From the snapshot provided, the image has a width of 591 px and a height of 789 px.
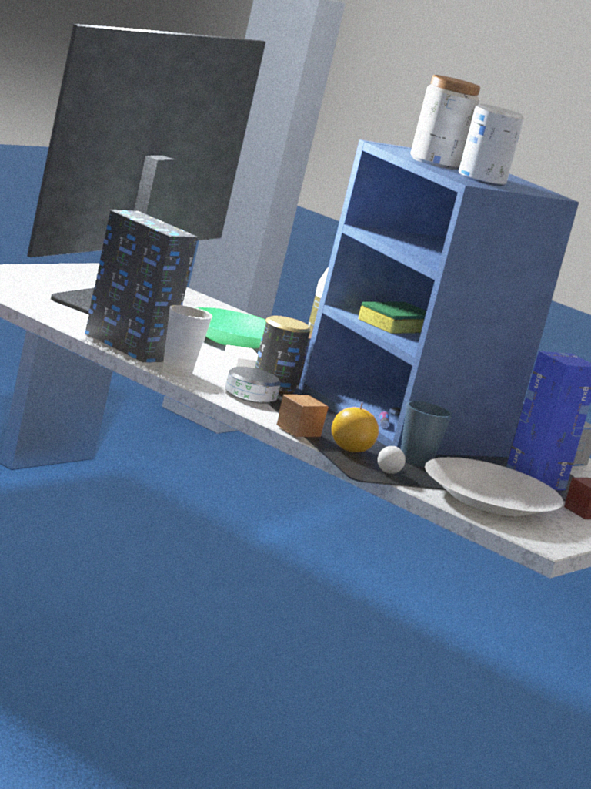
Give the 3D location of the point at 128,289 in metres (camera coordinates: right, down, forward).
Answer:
(-0.269, -0.170, 2.992)

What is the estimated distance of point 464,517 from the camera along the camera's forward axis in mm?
2595

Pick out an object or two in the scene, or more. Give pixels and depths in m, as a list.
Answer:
- ball (391, 459): 2.679 m
- can (491, 145): 2.762 m

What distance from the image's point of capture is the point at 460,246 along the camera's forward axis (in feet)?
8.995

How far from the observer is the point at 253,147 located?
4.715m

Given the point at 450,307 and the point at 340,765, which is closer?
the point at 450,307

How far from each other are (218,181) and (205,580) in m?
0.878

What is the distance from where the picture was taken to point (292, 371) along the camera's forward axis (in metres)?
2.977

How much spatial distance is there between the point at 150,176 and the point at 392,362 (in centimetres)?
53.1

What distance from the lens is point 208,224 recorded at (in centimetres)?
346.5

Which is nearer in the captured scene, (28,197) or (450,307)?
(450,307)

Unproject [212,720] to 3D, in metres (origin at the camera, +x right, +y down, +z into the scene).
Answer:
(-0.144, 0.566, 3.222)

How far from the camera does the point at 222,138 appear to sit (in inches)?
134.00

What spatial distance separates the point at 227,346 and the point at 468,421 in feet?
1.543

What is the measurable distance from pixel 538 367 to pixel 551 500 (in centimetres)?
21.6

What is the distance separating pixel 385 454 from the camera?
268.3 centimetres

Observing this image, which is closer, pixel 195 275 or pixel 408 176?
pixel 408 176

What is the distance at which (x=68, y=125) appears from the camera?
2.962 m
